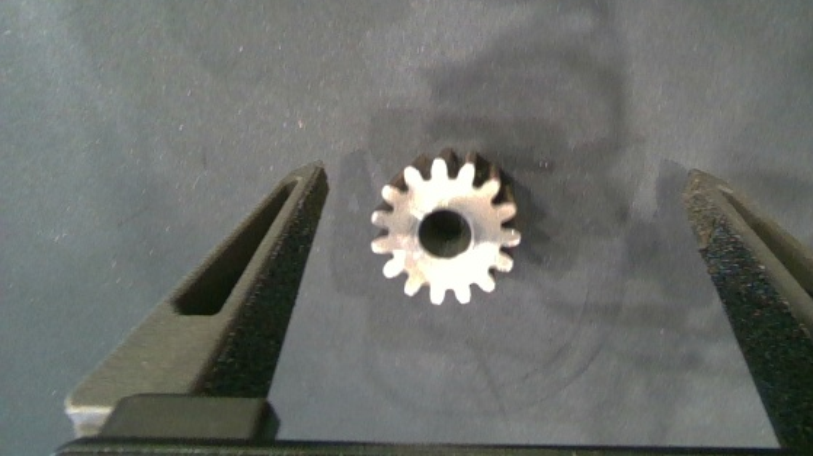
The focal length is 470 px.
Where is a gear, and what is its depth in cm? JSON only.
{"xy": [447, 211], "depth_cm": 13.9}
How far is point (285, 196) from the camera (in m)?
0.108
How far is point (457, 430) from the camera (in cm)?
17.5
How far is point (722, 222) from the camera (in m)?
0.104
